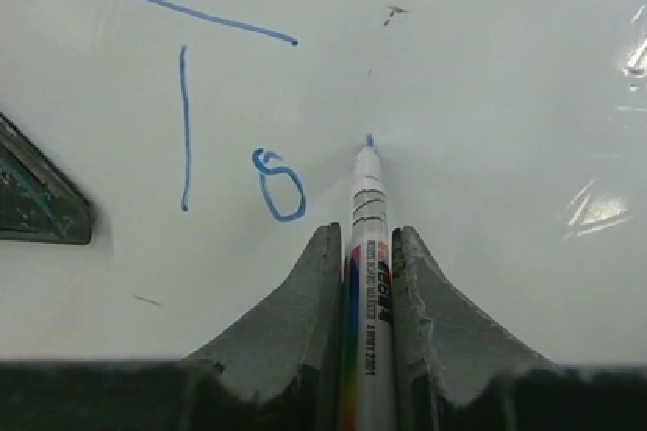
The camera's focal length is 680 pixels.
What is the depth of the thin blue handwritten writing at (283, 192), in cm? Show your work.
Real size ≈ 2.5 cm
Endpoints: (270, 151), (292, 221)
Size in the image = √((292 - 270)² + (221 - 151)²) = 73 px
Depth = focal length · real size / size in the image = 680 · 2.5 / 73 = 23.3 cm
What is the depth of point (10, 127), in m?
0.223
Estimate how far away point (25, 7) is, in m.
0.209
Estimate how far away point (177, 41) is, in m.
0.207
